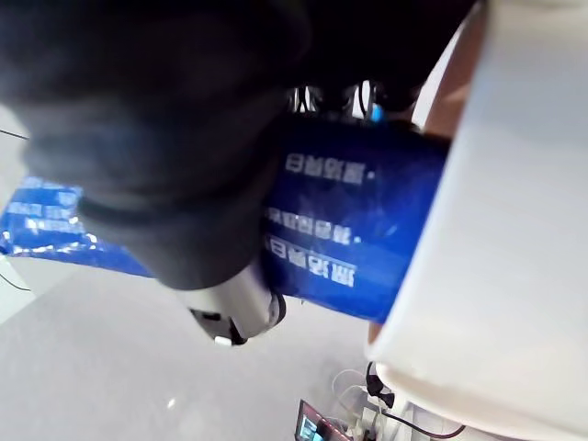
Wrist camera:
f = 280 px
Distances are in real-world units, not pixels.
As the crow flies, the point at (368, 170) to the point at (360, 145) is 0.9 cm.
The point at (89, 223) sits 6.1 cm from the camera.
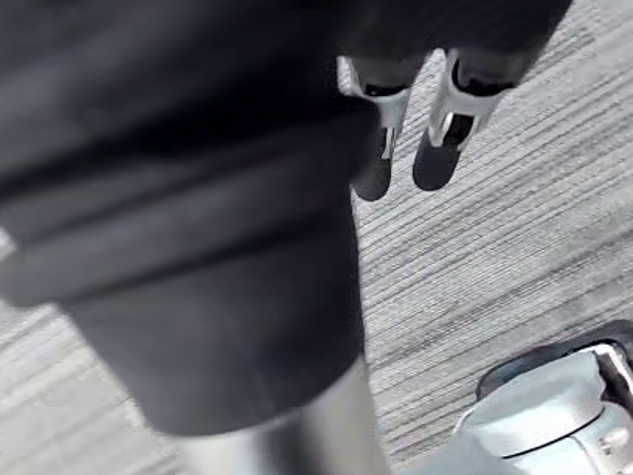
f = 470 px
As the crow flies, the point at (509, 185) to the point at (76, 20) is 52.5 cm.
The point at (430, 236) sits 54.1 cm from the camera.
